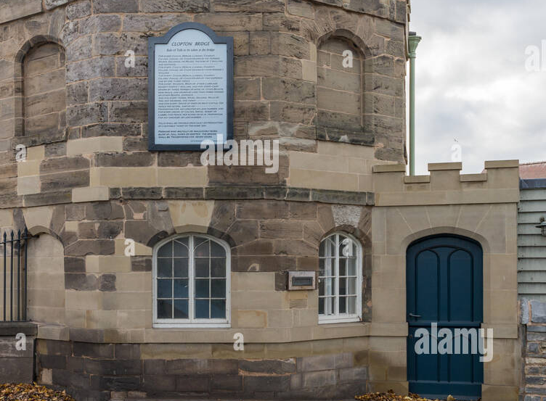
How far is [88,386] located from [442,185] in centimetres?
619

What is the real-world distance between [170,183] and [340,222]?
2.74m

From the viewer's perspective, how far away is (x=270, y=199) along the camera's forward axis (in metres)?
10.3

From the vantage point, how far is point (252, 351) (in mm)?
10188

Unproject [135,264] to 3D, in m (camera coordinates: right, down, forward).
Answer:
(-2.01, 0.93, 10.15)

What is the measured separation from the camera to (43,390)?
1050 centimetres

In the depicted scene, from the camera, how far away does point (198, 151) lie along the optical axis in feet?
33.7

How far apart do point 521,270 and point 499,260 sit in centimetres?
53

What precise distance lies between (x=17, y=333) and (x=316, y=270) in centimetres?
476

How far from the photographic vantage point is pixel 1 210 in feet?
38.3

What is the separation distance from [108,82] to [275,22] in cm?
262

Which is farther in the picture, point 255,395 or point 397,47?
point 397,47

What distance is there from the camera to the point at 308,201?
419 inches

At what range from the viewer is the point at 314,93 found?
35.3 ft

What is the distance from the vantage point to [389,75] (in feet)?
38.5

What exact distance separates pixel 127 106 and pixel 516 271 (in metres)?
6.41

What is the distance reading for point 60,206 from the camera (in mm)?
10741

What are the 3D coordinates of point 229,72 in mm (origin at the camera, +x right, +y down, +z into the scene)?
(-647, -1880, 10252)

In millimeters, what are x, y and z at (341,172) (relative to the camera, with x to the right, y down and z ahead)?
(1074, -447, 11073)
